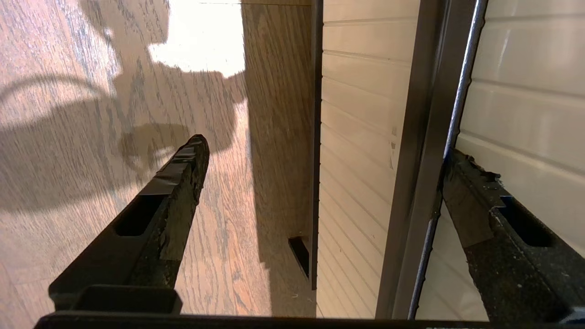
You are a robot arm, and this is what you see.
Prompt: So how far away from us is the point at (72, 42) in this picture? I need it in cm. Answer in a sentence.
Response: The depth of the point at (72, 42) is 28.8 centimeters.

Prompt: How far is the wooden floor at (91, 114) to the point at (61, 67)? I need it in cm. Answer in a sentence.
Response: The distance of the wooden floor at (91, 114) from the point at (61, 67) is about 5.1 centimeters.

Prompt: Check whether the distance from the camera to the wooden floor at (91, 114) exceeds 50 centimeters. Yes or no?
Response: no

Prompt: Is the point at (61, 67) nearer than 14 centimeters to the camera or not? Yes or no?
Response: no

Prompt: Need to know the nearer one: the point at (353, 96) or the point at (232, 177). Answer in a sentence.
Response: Comparing how far the point at (353, 96) and the point at (232, 177) are from the camera, the nearer is the point at (353, 96).

